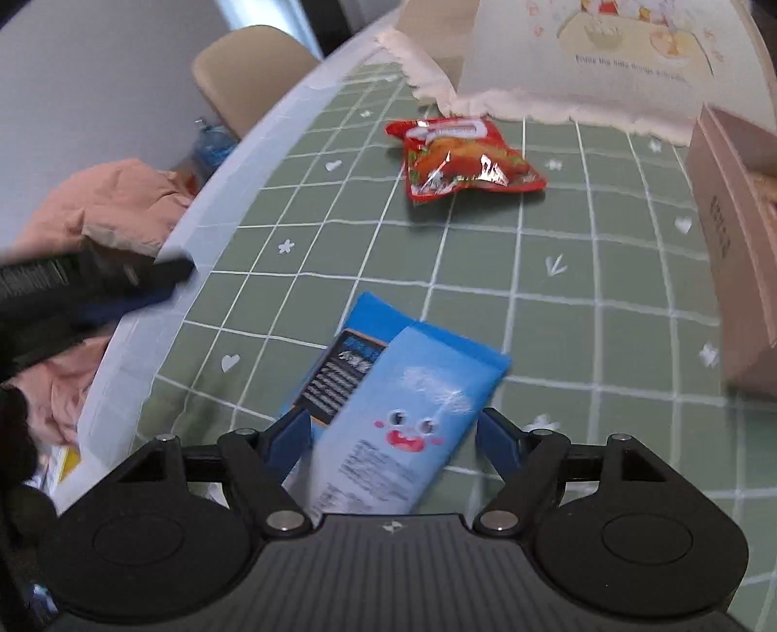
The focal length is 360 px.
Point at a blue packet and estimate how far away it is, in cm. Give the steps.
Location: (400, 426)
Edges: (351, 394), (445, 463)
Apparent span = √((445 − 351)² + (463 − 394)²) = 117 px
Actual span ≈ 5.6 cm
Distance = focal length × actual span / apparent span = 360 × 5.6 / 117 = 17.2 cm
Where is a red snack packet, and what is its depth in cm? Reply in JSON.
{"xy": [460, 152], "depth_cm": 24.6}
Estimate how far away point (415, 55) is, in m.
0.42
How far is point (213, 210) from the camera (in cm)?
34.0
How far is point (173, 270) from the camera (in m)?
0.14
